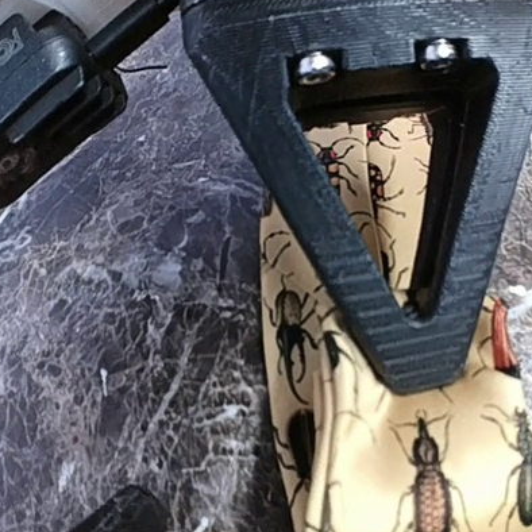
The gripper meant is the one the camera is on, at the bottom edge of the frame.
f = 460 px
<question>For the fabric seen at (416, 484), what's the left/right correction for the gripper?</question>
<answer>It comes to 1.2 centimetres to the right.</answer>
